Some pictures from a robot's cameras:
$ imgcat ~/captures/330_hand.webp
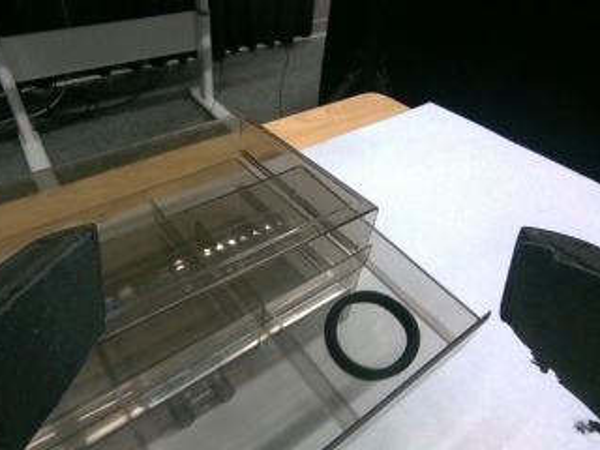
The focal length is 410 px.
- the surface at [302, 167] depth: 24.8 cm
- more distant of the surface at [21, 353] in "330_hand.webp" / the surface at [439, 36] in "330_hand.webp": the surface at [439, 36] in "330_hand.webp"
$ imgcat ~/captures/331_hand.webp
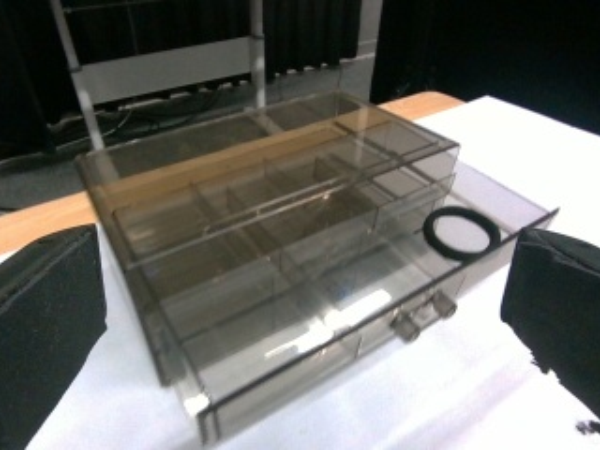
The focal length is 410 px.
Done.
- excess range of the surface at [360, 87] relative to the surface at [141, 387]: 211.3 cm
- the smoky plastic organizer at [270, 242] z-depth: 23.5 cm
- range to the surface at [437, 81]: 144.1 cm
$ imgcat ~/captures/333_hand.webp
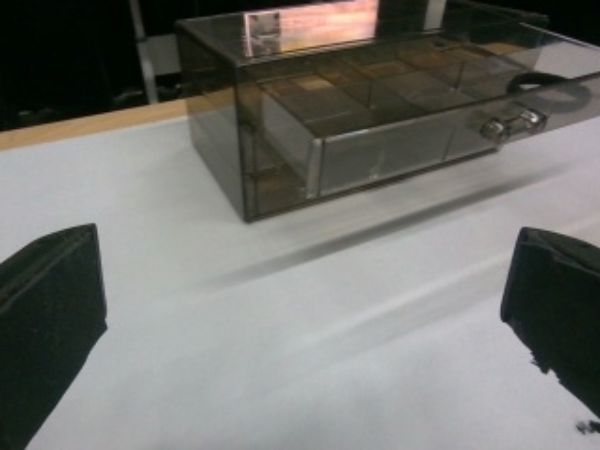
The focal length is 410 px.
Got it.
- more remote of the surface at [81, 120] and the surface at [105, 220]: the surface at [81, 120]
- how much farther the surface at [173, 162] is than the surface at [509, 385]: 14.3 cm
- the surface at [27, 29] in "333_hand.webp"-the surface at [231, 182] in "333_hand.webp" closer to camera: the surface at [231, 182] in "333_hand.webp"
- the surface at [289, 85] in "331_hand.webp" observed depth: 237.2 cm
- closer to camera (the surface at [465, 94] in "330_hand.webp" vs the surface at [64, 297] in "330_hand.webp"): the surface at [64, 297] in "330_hand.webp"
